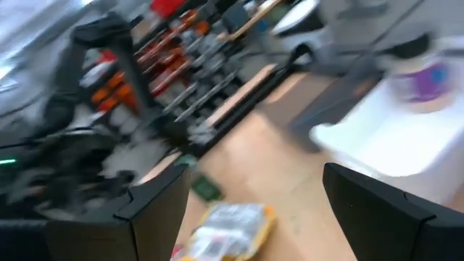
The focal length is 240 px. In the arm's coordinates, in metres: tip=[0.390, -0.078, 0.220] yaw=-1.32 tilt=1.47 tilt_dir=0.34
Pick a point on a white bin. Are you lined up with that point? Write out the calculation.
White bin: at (391, 138)
Where the gripper would land, going straight down: below the image
Gap right in the image ≈ 0.109 m
Gap up in the image ≈ 0.192 m
Image right, in the arm's axes = (cos(yaw), sin(yaw)) = (cos(-1.32), sin(-1.32)) = (0.248, -0.969)
Image up, in the arm's axes = (-sin(yaw), cos(yaw)) = (0.969, 0.248)
Move = gap right * image right + gap up * image up = 0.109 * (0.248, -0.969) + 0.192 * (0.969, 0.248) = (0.213, -0.058) m
New position = tip + move = (0.390, -0.078) + (0.213, -0.058) = (0.603, -0.136) m
Distance to move = sqrt(0.213^2 + (-0.058)^2) = 0.221 m
Lined up (within 0.02 m)? 0.221 >= 0.02, so no
